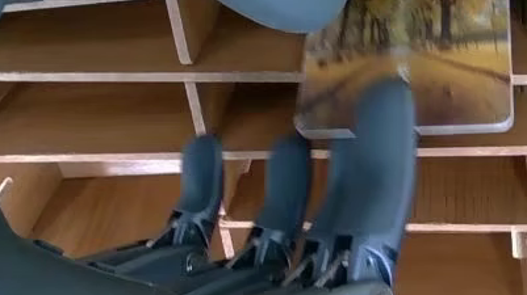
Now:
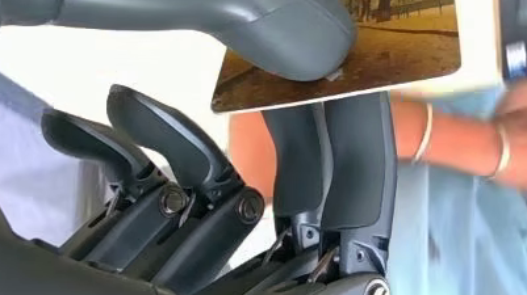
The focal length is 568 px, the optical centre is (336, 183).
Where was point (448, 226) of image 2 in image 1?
out of view
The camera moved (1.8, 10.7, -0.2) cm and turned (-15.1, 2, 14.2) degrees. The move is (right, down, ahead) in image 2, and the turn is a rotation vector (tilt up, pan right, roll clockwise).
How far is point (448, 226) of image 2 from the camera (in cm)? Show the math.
Same point in image 1: out of view, so can't triangulate
Estimated depth ≈ 65.0 cm
